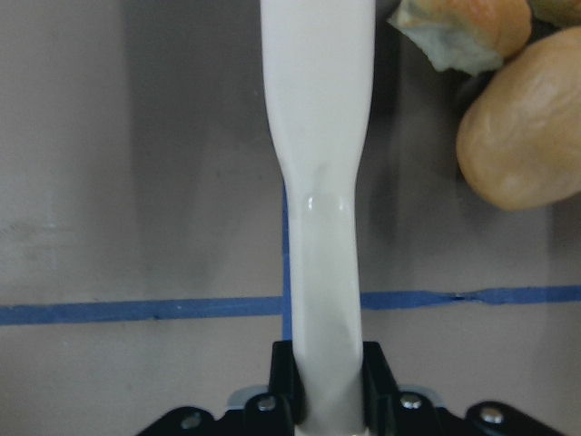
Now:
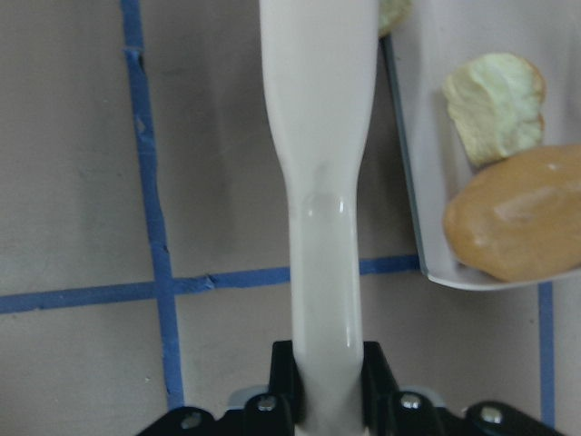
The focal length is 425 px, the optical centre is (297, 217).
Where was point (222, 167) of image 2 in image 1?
[370, 177]
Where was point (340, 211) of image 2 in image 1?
moved
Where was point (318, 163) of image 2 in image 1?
moved
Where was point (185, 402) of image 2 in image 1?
hidden
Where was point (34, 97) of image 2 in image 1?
[174, 80]
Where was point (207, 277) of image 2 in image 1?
hidden
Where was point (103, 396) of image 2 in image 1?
hidden
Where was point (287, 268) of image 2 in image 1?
[421, 291]
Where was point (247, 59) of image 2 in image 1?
[414, 58]
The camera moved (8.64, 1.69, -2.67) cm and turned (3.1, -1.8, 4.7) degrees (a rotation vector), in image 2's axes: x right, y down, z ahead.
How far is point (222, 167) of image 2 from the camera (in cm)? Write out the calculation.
Same point in image 1: (370, 177)
Lens distortion: small
With the camera's turn undone = (370, 177) rotated by (-3.1, 1.8, -4.7) degrees = (381, 194)
Parallax in x = 381 − 222 = 159 px
Pixels from centre = 381 − 297 = 84 px
Depth = (focal length × move right − pixels from centre × move ahead) ÷ parallax = (425 × 8.64 − 84 × (-2.67)) ÷ 159 = (3672 − (-224.28)) ÷ 159 = 3896.28 ÷ 159 = 24.5 cm
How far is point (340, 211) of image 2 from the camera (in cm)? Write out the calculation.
Same point in image 1: it moved, so can't triangulate
Depth ≈ 13.9 cm
